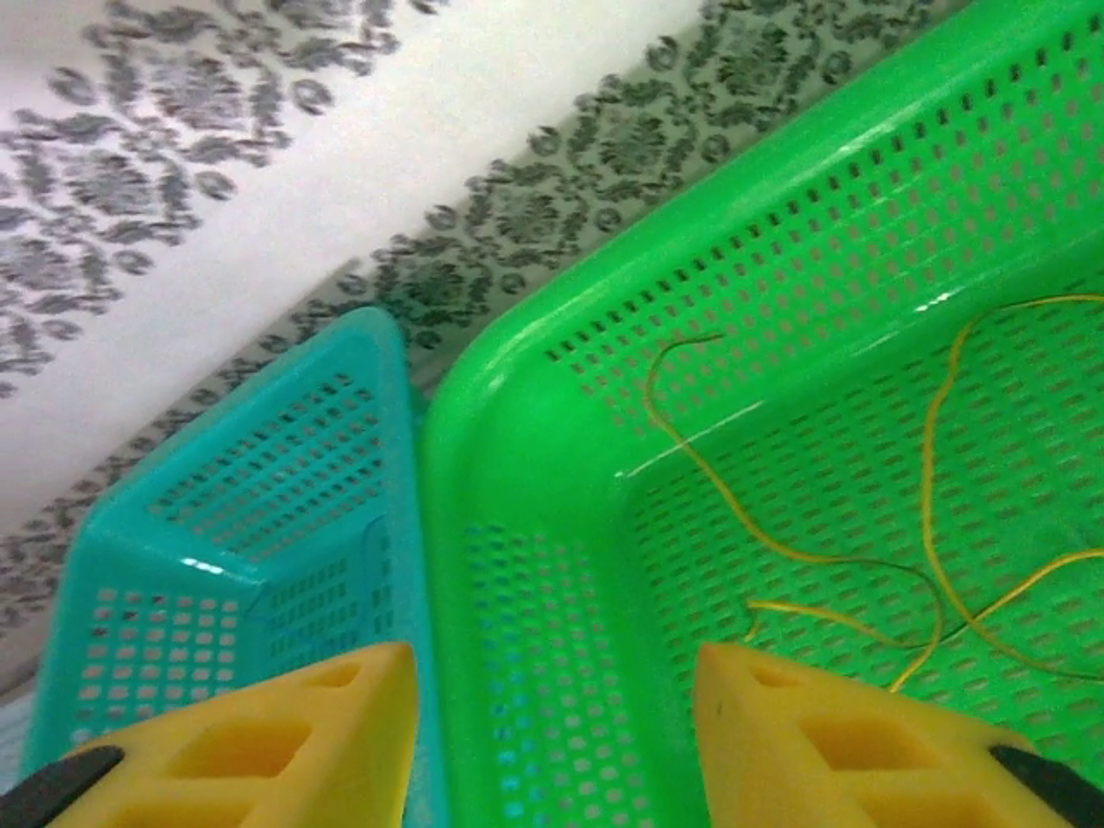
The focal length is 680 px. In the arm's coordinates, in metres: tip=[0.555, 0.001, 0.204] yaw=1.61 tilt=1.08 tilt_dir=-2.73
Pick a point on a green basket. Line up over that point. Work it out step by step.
Green basket: at (501, 397)
Spot straight below the gripper: (861, 748)
Error right in the image ≈ -0.089 m
Error up in the image ≈ 0.125 m
Image right, in the arm's axes = (cos(yaw), sin(yaw)) = (cos(1.61), sin(1.61)) = (-0.039, 0.999)
Image up, in the arm's axes = (-sin(yaw), cos(yaw)) = (-0.999, -0.039)
Move = error right · image right + error up · image up = -0.089 · (-0.039, 0.999) + 0.125 · (-0.999, -0.039) = (-0.121, -0.094) m
Goal = tip + move = (0.555, 0.001) + (-0.121, -0.094) = (0.434, -0.093) m
Distance to move = √((-0.121)² + (-0.094)²) = 0.153 m
Lined up before the move (within 0.02 m)? 0.153 ≥ 0.02, so no
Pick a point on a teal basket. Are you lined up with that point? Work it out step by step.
Teal basket: at (225, 518)
Spot straight below the gripper: (861, 748)
Error right in the image ≈ -0.311 m
Error up in the image ≈ 0.130 m
Image right, in the arm's axes = (cos(yaw), sin(yaw)) = (cos(1.61), sin(1.61)) = (-0.039, 0.999)
Image up, in the arm's axes = (-sin(yaw), cos(yaw)) = (-0.999, -0.039)
Move = error right · image right + error up · image up = -0.311 · (-0.039, 0.999) + 0.130 · (-0.999, -0.039) = (-0.118, -0.316) m
Goal = tip + move = (0.555, 0.001) + (-0.118, -0.316) = (0.437, -0.315) m
Distance to move = √((-0.118)² + (-0.316)²) = 0.337 m
Lined up (within 0.02 m)? 0.337 ≥ 0.02, so no
